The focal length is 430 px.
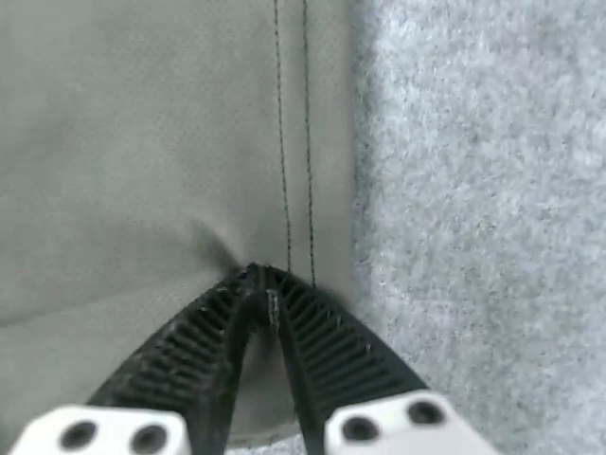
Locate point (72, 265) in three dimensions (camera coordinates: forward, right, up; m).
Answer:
(0.126, -0.065, -0.013)

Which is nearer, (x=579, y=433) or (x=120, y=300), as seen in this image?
(x=120, y=300)

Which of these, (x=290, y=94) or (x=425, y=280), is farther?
(x=425, y=280)

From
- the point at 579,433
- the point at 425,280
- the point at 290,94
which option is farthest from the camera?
the point at 579,433

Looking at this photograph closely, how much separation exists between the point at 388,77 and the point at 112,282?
0.101m

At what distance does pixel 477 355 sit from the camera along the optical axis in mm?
151

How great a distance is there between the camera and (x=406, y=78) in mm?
126

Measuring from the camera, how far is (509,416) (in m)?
0.159

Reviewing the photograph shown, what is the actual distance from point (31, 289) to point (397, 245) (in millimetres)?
111

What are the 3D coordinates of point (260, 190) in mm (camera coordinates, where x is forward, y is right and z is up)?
(125, -11, 9)

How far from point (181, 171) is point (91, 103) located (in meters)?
0.029

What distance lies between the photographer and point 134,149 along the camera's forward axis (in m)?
0.120

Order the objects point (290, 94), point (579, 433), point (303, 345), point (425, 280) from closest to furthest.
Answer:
point (303, 345), point (290, 94), point (425, 280), point (579, 433)

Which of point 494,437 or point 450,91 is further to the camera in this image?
point 494,437

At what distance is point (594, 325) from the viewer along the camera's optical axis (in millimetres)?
153

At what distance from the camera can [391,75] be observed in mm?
125

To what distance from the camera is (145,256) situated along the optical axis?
127mm

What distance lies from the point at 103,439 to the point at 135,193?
0.068 metres

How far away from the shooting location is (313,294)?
4.59 inches

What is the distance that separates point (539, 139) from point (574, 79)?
20mm

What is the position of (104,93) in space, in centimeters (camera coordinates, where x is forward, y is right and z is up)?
(11.7, -5.2, 3.5)

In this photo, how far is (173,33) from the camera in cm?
11.5

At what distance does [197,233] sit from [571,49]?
12.4 cm
